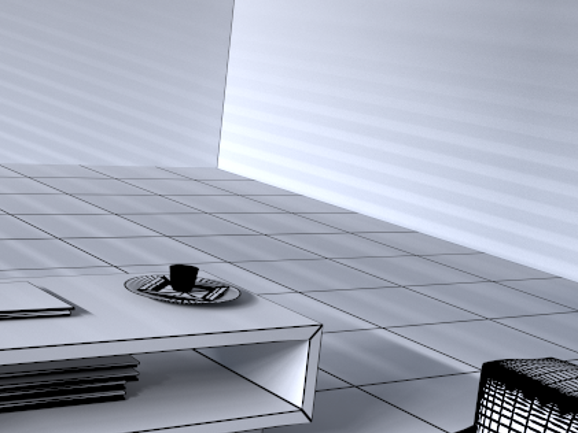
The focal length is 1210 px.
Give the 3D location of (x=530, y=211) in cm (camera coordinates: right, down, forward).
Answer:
(134, -3, 661)

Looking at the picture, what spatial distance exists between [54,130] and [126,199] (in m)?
1.35

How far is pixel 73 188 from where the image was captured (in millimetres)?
7629

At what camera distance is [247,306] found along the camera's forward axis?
3.45 metres

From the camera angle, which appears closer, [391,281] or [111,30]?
[391,281]

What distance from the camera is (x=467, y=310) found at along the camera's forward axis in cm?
542

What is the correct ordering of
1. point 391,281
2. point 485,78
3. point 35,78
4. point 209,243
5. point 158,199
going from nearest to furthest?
point 391,281, point 209,243, point 485,78, point 158,199, point 35,78

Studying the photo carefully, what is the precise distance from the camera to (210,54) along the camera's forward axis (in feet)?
29.8

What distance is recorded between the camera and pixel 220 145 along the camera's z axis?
365 inches

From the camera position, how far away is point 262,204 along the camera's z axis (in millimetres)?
7783

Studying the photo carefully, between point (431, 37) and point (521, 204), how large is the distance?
126cm

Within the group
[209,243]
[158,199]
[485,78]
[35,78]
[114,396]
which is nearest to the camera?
[114,396]

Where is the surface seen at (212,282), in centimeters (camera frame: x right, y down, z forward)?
(-22, 19, 359)

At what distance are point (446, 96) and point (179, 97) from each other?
2.55 meters

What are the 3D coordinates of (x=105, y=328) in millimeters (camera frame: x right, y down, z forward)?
(-456, 278, 3081)

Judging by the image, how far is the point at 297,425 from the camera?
12.1 ft

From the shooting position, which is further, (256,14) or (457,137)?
(256,14)

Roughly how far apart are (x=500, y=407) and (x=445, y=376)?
6.21 ft

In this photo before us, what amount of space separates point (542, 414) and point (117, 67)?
264 inches

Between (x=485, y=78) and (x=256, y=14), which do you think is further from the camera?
(x=256, y=14)

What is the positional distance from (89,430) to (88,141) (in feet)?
19.0

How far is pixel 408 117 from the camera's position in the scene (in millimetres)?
7458

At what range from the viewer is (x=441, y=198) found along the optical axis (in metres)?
7.21
